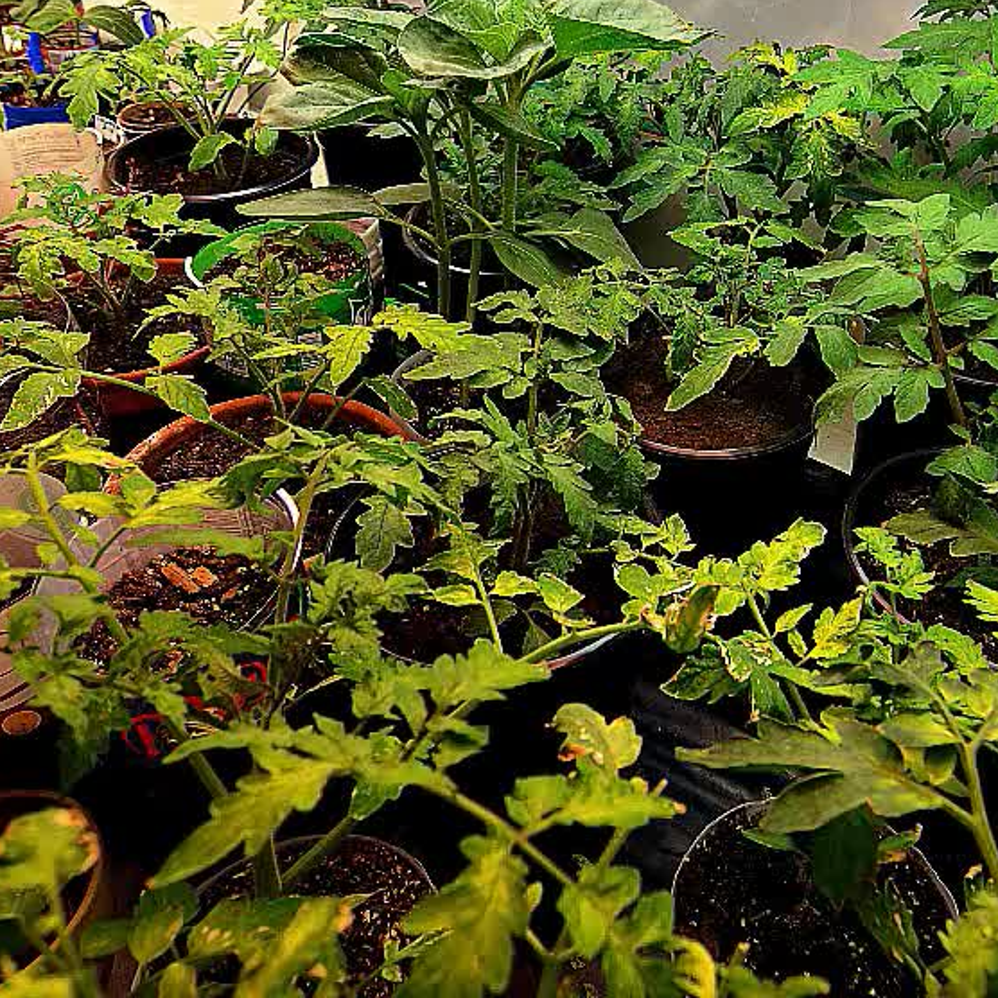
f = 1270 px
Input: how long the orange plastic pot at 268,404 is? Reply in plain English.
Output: Roughly 13.0 centimeters.
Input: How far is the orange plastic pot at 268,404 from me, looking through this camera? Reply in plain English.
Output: Looks like 58.8 centimeters.
